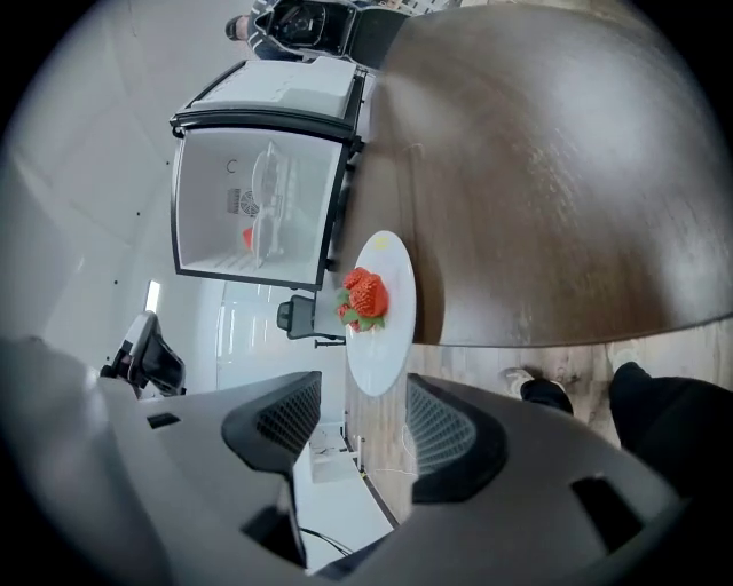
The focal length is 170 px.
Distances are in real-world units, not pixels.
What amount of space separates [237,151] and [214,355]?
347.5cm

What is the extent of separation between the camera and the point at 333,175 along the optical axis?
37.9cm

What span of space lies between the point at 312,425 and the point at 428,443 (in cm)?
6.2

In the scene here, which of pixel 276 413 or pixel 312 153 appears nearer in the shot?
pixel 276 413

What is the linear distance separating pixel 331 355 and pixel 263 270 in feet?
9.518

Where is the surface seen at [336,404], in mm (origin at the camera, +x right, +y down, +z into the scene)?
(-549, 2128, 2890)

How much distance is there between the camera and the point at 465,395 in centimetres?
6.1

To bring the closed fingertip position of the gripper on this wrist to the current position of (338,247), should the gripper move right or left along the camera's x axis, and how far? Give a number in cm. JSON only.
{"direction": "left", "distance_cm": 6.7}

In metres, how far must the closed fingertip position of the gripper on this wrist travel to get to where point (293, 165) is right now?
0.481

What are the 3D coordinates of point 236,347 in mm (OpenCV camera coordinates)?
(-2299, 999, 2594)

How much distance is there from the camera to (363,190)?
333 mm

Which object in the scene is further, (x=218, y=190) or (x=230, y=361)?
(x=230, y=361)

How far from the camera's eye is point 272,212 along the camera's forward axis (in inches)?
16.17

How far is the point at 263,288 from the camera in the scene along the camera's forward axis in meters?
2.962

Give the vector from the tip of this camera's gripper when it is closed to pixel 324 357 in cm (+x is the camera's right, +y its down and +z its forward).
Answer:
(-73.9, 116.3, 290.9)

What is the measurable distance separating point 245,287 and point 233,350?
1176mm

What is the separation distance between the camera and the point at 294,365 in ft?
9.279

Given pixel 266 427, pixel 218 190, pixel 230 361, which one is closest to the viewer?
pixel 266 427

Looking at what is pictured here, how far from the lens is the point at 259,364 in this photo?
8.691ft

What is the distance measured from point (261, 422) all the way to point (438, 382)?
79mm

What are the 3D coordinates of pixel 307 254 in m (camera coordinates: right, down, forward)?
(-0.165, -0.105, 0.474)

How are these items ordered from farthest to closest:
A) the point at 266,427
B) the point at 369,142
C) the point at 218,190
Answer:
the point at 218,190 > the point at 369,142 > the point at 266,427

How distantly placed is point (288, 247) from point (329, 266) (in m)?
0.135

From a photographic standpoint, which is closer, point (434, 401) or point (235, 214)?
point (434, 401)

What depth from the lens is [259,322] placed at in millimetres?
2813

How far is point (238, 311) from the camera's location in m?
2.740

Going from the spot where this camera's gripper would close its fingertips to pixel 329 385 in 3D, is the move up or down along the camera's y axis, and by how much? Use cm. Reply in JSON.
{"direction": "down", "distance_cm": 167.9}
